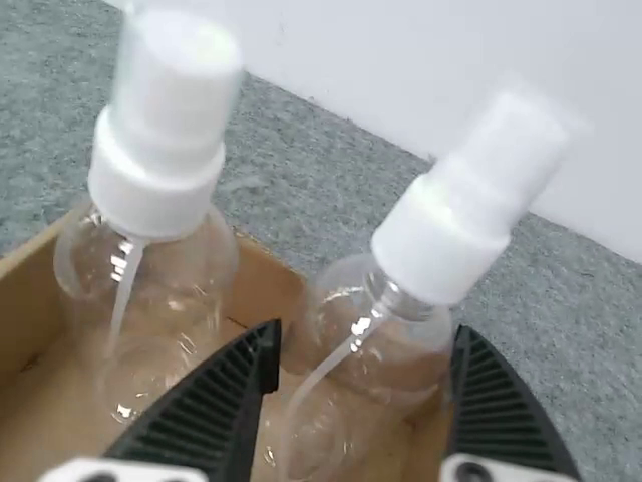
Comparing the spot at (286, 105) with the spot at (304, 255), the object at greater depth is the spot at (286, 105).
Of the spot at (42, 190) and the spot at (597, 106), the one nearer the lens is the spot at (42, 190).
From the camera's viewpoint, the farther of the spot at (234, 358) and the spot at (359, 226) is the spot at (359, 226).
